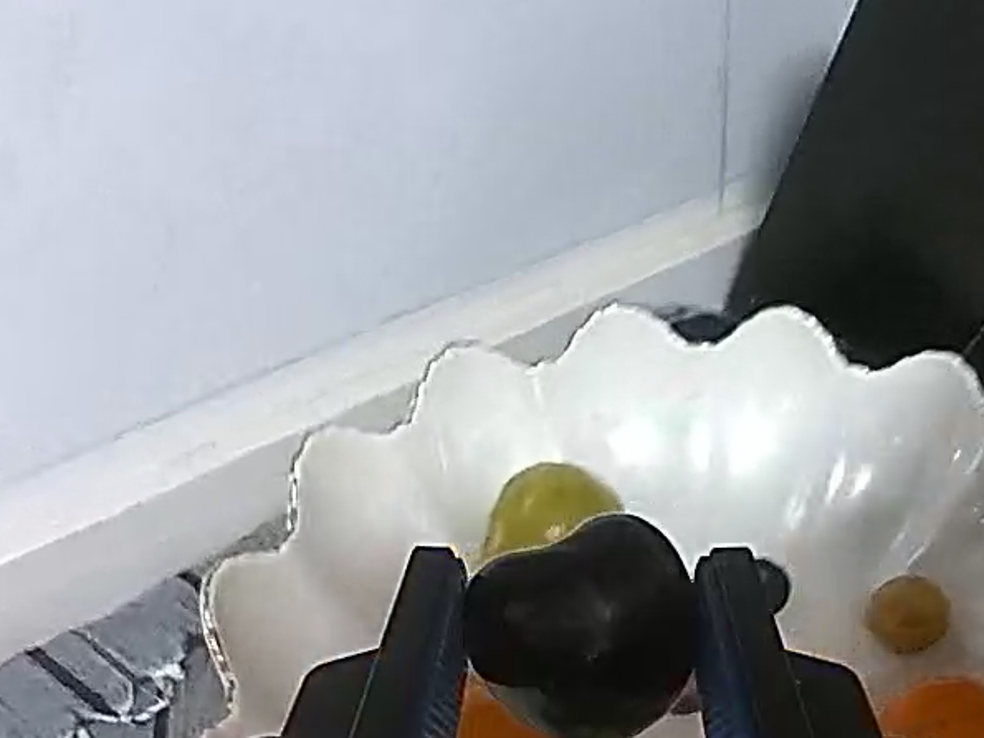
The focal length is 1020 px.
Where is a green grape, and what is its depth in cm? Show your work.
Location: (546, 502)
Opposite edges: (485, 529), (598, 479)
Size in the image = √((598 − 485)² + (529 − 479)²) = 124 px
Real size ≈ 4.0 cm
Depth = focal length × real size / size in the image = 1020 × 4.0 / 124 = 32.9 cm
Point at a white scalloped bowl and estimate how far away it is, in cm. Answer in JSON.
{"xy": [758, 419], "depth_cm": 36.7}
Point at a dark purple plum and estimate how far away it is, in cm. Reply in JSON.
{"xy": [584, 629], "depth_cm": 11.3}
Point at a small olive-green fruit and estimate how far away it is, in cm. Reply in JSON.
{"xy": [910, 613], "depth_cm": 31.0}
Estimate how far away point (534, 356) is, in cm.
41.9
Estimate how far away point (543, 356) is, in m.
0.422
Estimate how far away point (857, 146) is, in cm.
36.4
